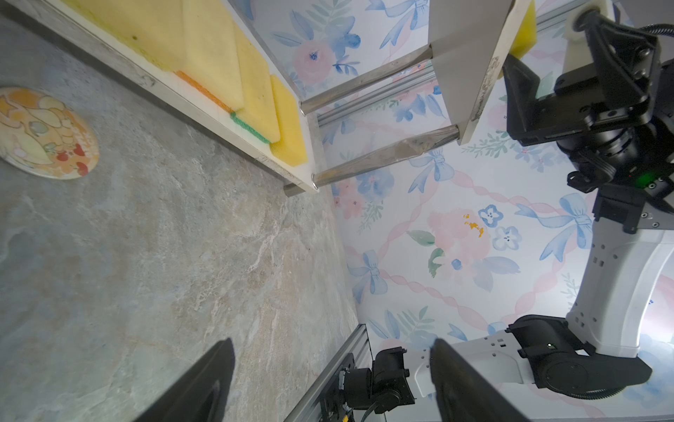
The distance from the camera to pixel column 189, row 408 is 2.6 inches.
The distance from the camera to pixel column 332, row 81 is 30.9 inches.
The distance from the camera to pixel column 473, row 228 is 28.6 inches.
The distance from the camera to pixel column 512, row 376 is 14.8 inches.
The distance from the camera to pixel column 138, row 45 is 6.5 inches.
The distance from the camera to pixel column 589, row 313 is 13.5 inches.
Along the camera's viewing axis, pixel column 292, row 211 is 19.5 inches out.
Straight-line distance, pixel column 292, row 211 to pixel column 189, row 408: 17.2 inches.
